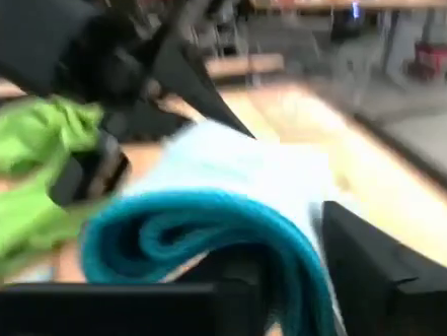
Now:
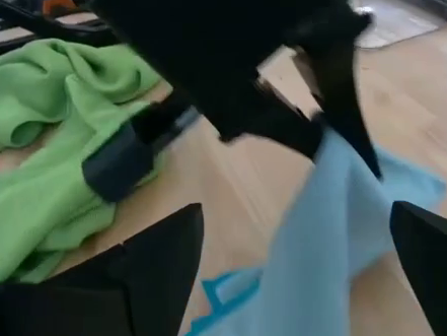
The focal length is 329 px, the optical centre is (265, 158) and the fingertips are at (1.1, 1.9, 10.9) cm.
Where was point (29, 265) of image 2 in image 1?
[12, 255]
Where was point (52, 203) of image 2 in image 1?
[31, 220]
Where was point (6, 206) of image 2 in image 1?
out of view
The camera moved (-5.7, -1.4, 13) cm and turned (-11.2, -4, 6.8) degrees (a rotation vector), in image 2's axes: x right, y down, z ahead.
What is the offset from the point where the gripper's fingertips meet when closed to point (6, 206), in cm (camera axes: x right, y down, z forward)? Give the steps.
Match in image 1: out of view, so can't triangulate
Estimated depth ≈ 24.0 cm
Right of the camera ≈ -19.1 cm
Down from the camera ≈ 3.5 cm
From the fingertips = (right, down, depth) - fingertips = (-19.1, 3.5, 24.0) - (1.1, 1.9, 10.9) = (-20.2, 1.6, 13.1) cm
Would closing now pinch that exact spot? no
